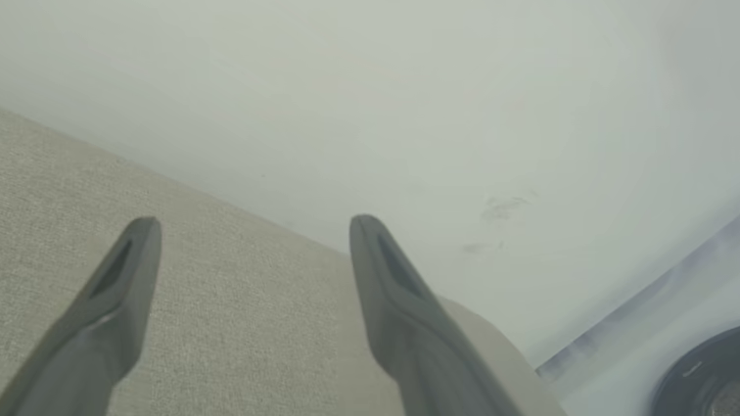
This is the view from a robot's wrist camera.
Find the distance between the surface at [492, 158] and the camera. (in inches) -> 33.0 in.
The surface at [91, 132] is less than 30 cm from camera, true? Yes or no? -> No.
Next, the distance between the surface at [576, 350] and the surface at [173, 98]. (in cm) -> 115.0 cm.
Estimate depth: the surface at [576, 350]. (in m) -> 1.298 m.
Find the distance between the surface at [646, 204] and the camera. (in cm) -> 105.5 cm.
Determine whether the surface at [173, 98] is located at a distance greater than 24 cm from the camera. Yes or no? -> Yes.
